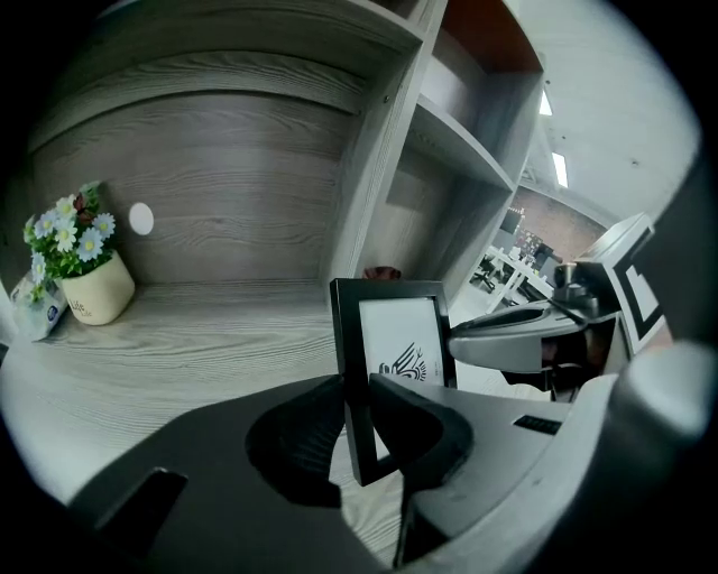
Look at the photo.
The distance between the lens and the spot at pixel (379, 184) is 13.5 cm.
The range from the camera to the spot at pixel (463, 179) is 29.0 cm.
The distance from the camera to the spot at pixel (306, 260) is 29.3 cm.
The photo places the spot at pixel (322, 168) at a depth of 21.5 cm.
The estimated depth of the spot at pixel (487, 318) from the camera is 14.1 cm.
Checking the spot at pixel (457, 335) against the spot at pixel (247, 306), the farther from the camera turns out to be the spot at pixel (247, 306).
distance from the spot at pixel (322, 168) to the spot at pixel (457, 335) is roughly 27.0 cm
